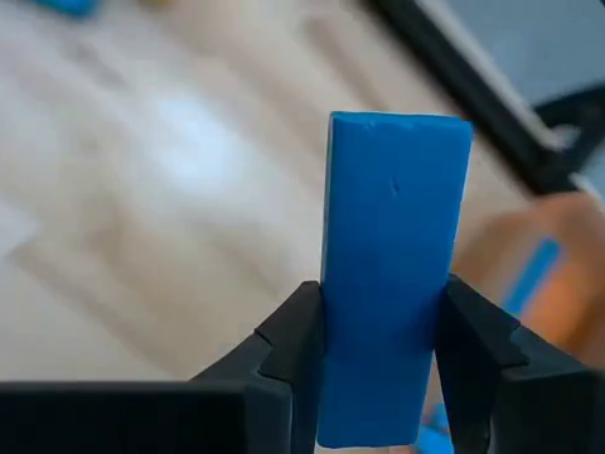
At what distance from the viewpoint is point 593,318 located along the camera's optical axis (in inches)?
11.71

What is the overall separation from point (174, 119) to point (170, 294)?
3.84 inches

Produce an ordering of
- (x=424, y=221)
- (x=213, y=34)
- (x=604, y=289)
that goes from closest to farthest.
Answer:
(x=424, y=221) < (x=213, y=34) < (x=604, y=289)

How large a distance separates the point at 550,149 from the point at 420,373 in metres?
0.25

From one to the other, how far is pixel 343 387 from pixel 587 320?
292 mm

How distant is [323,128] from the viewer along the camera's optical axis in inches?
10.04

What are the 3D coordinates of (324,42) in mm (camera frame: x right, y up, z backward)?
(14, 115, -256)

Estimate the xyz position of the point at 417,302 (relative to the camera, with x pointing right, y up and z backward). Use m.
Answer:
(0.026, -0.017, -0.091)

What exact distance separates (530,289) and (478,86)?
0.447 feet

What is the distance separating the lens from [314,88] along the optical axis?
0.833 ft

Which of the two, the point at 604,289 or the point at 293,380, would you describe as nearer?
the point at 293,380

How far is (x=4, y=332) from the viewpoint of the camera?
0.690 feet

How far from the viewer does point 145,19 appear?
22.9cm

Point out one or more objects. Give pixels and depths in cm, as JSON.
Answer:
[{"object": "blue block", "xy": [393, 266], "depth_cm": 8.9}]

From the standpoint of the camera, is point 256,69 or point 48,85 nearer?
point 48,85

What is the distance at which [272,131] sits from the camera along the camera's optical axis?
0.809ft

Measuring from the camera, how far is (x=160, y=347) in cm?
22.9

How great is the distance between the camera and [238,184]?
9.50 inches
